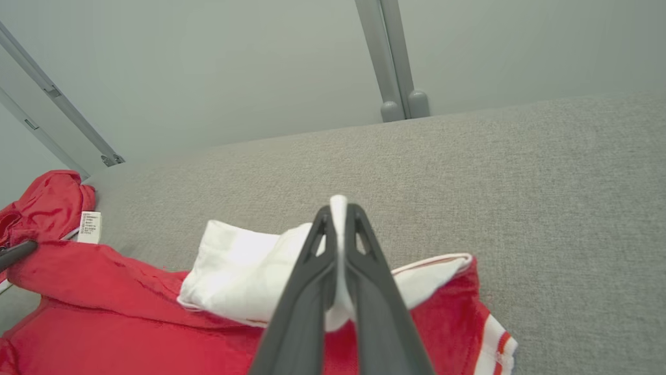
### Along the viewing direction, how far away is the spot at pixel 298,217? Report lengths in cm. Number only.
28.2

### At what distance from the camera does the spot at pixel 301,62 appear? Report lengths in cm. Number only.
66.2

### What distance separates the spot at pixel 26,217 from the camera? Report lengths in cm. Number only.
46.7

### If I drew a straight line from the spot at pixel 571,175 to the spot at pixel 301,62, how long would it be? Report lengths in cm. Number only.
55.4

